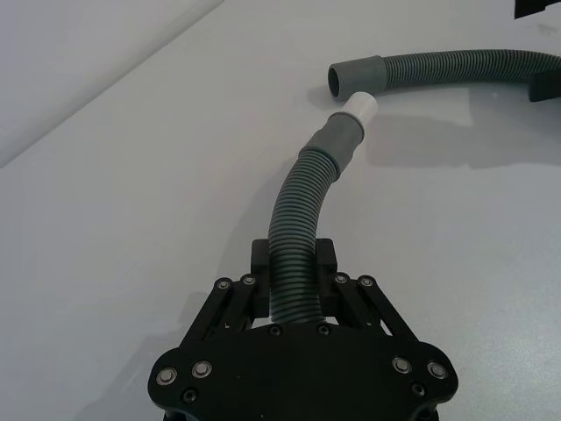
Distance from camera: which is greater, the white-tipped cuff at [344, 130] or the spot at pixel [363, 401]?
white-tipped cuff at [344, 130]

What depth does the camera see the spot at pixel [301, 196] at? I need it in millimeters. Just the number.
174

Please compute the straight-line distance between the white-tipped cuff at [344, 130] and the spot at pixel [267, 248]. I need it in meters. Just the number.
0.083

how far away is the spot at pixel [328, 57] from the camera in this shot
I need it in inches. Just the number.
12.5

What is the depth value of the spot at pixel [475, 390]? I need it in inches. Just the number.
6.5

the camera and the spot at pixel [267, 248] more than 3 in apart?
Yep

